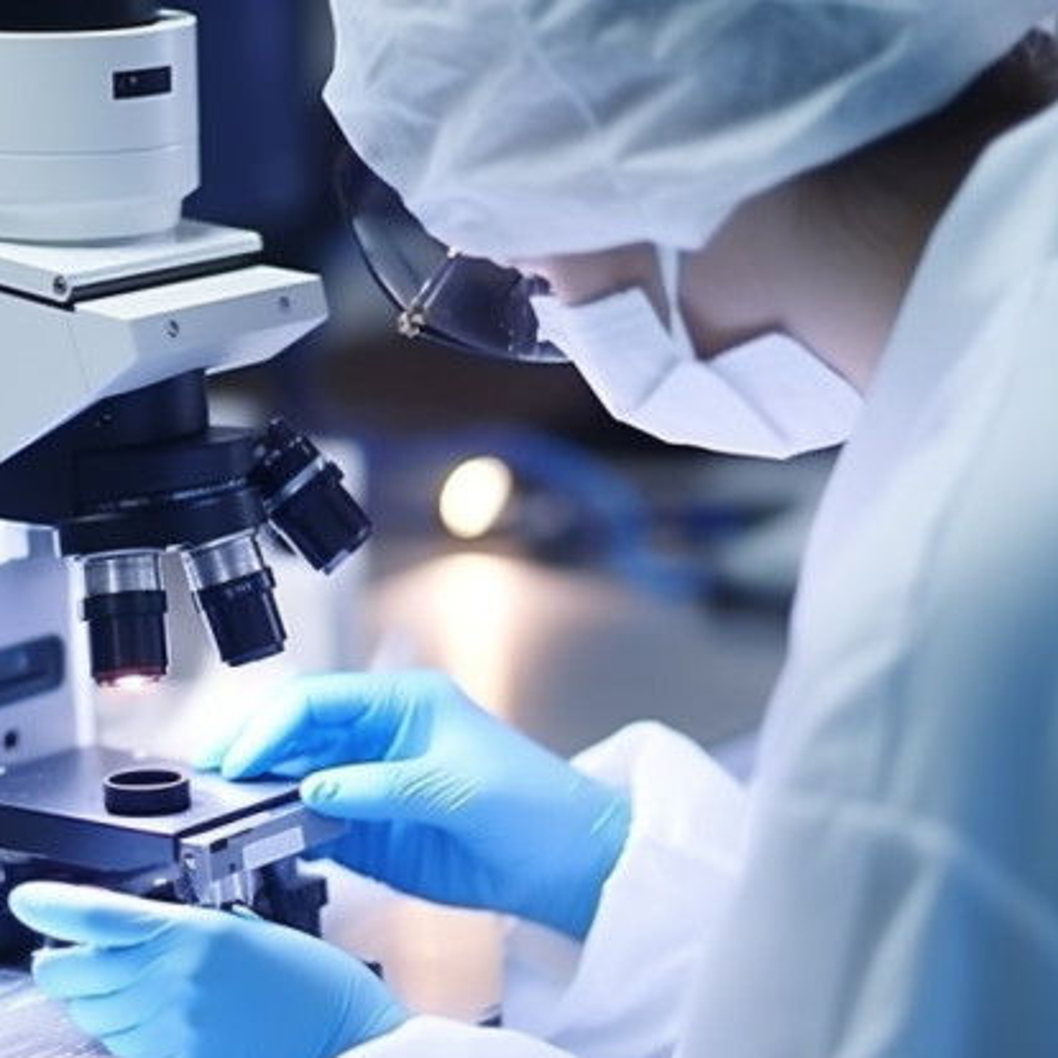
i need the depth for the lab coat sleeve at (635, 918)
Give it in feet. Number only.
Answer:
5.9
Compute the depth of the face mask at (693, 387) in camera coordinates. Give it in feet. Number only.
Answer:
5.4
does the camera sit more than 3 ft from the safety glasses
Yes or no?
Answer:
yes
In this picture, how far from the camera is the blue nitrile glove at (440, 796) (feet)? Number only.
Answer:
6.0
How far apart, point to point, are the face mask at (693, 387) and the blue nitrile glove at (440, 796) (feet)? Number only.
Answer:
0.8
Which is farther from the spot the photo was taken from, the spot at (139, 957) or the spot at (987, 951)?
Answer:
spot at (139, 957)
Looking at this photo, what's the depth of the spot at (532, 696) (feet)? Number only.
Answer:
7.2
